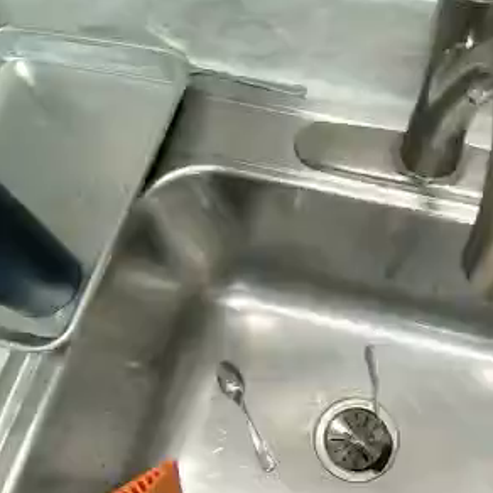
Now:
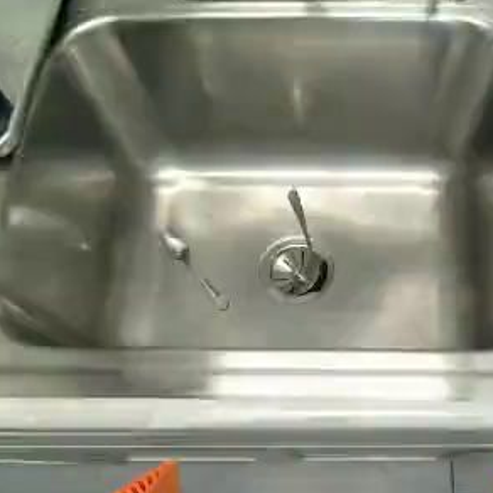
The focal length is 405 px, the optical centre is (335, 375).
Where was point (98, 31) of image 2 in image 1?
[196, 176]
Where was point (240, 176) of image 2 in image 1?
[318, 316]
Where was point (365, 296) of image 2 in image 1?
[426, 491]
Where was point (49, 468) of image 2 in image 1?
out of view
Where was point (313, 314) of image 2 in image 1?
out of view
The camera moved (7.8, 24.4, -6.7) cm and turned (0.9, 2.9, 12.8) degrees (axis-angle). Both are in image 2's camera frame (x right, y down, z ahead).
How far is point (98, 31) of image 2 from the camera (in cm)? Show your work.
Match in image 1: (196, 176)
Lens distortion: too large to triangulate
Depth by eye ≈ 45.1 cm
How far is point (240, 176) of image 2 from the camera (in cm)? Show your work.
Match in image 1: (318, 316)
Lens distortion: small
Corrected for the turn = (318, 316) rotated by (-0.9, -2.9, -12.8) degrees = (286, 330)
Shift in y = 330 − 176 = 154 px
Pixels from centre = 330 − 375 = -45 px
Depth = (focal length × move down − pixels from centre × move ahead) ÷ shift = (405 × 24.4 − (-45) × (-6.7)) ÷ 154 = (9882 − 301.5) ÷ 154 = 9580.5 ÷ 154 = 62.2 cm
